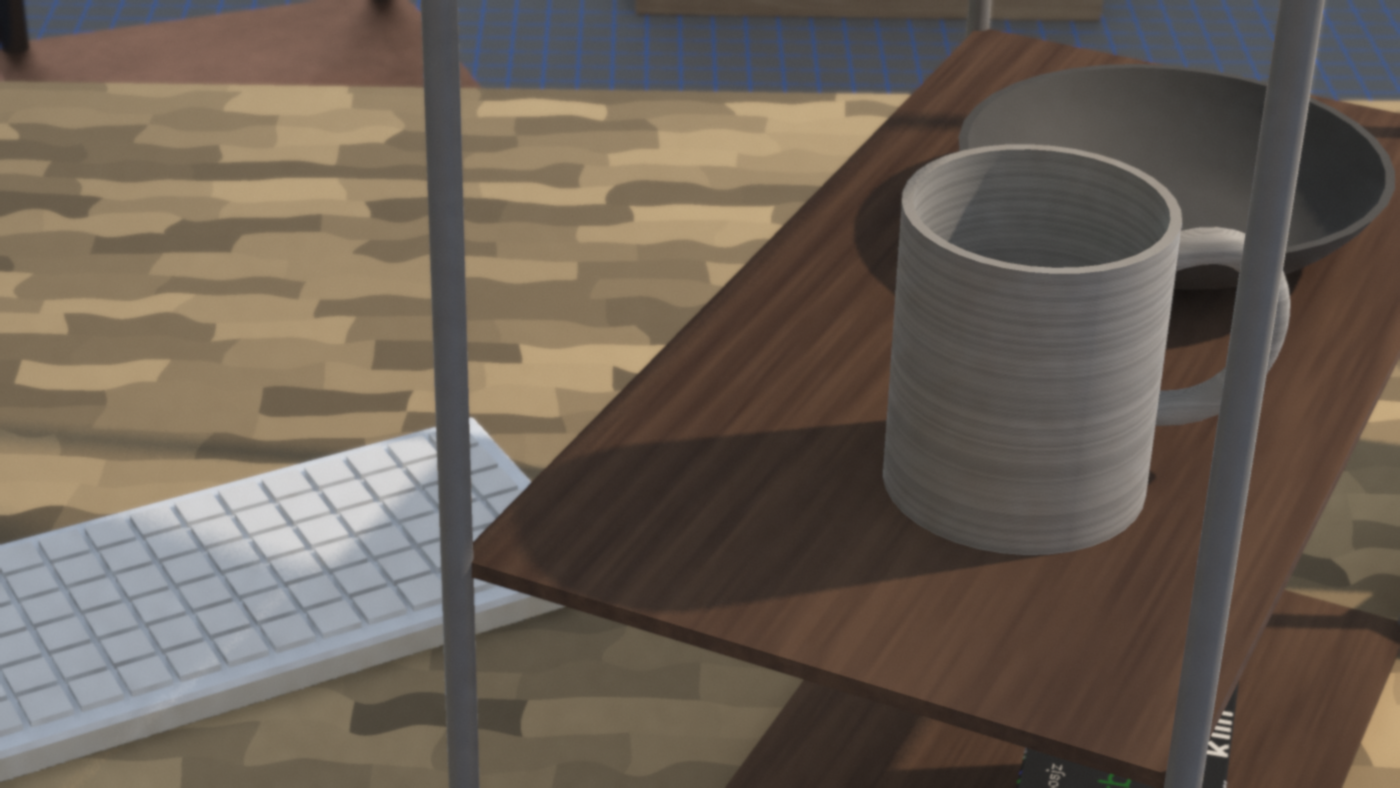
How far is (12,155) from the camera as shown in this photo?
1.39 metres

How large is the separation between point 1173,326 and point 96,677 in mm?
426

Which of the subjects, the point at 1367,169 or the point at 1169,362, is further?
the point at 1367,169

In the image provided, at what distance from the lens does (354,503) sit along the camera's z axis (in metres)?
1.09

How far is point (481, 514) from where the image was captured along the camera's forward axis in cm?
108.2

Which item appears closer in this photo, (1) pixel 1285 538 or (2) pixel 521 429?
(1) pixel 1285 538

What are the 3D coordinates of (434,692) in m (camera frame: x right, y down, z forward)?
(-0.101, 0.114, 1.009)

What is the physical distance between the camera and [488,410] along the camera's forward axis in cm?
118.3

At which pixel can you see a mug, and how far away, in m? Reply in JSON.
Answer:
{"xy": [1038, 350], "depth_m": 0.678}

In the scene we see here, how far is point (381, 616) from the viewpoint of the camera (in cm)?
102.2

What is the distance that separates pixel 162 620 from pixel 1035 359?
1.502 ft

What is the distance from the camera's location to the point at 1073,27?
389.2cm

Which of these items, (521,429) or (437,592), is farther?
(521,429)

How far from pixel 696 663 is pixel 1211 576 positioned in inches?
17.76

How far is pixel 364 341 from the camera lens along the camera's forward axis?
1232mm

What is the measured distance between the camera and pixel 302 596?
1031 mm

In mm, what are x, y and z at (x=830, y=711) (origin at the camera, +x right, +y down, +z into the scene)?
(49, 120, 997)

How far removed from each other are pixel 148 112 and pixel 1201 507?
847mm
